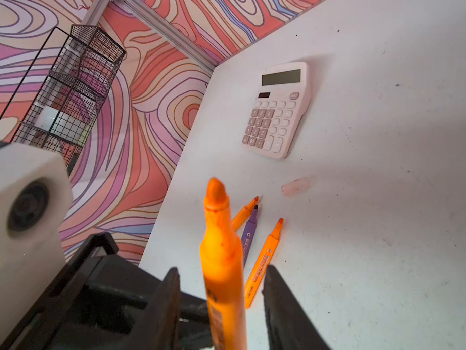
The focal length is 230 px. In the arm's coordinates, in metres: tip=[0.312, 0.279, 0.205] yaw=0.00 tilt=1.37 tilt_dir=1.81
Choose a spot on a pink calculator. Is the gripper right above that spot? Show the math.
Pink calculator: pixel (278, 109)
Spot straight below the gripper: (396, 329)
Gap right in the picture ≈ -0.023 m
Gap up in the picture ≈ 0.280 m
Picture right, in the arm's axes = (cos(yaw), sin(yaw)) = (cos(0.00), sin(0.00)) = (1.000, 0.000)
Picture up, in the arm's axes = (-sin(yaw), cos(yaw)) = (0.000, 1.000)
Move = gap right * picture right + gap up * picture up = -0.023 * (1.000, 0.000) + 0.280 * (0.000, 1.000) = (-0.023, 0.280) m
Goal = tip + move = (0.312, 0.279) + (-0.023, 0.280) = (0.289, 0.559) m
Length of the move = sqrt((-0.023)^2 + 0.280^2) = 0.281 m
Lined up (within 0.02 m)? 0.281 >= 0.02, so no
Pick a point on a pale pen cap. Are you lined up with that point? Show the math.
Pale pen cap: pixel (297, 186)
Spot straight below the gripper: (396, 329)
Gap right in the picture ≈ -0.039 m
Gap up in the picture ≈ 0.150 m
Picture right, in the arm's axes = (cos(yaw), sin(yaw)) = (cos(0.00), sin(0.00)) = (1.000, 0.000)
Picture up, in the arm's axes = (-sin(yaw), cos(yaw)) = (0.000, 1.000)
Move = gap right * picture right + gap up * picture up = -0.039 * (1.000, 0.000) + 0.150 * (0.000, 1.000) = (-0.039, 0.150) m
Goal = tip + move = (0.312, 0.279) + (-0.039, 0.150) = (0.273, 0.429) m
Length of the move = sqrt((-0.039)^2 + 0.150^2) = 0.155 m
Lined up (within 0.02 m)? 0.155 >= 0.02, so no
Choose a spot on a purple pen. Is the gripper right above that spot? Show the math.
Purple pen: pixel (248, 234)
Spot straight below the gripper: (396, 329)
Gap right in the picture ≈ -0.136 m
Gap up in the picture ≈ 0.123 m
Picture right, in the arm's axes = (cos(yaw), sin(yaw)) = (cos(0.00), sin(0.00)) = (1.000, 0.000)
Picture up, in the arm's axes = (-sin(yaw), cos(yaw)) = (0.000, 1.000)
Move = gap right * picture right + gap up * picture up = -0.136 * (1.000, 0.000) + 0.123 * (0.000, 1.000) = (-0.136, 0.123) m
Goal = tip + move = (0.312, 0.279) + (-0.136, 0.123) = (0.176, 0.402) m
Length of the move = sqrt((-0.136)^2 + 0.123^2) = 0.183 m
Lined up (within 0.02 m)? 0.183 >= 0.02, so no
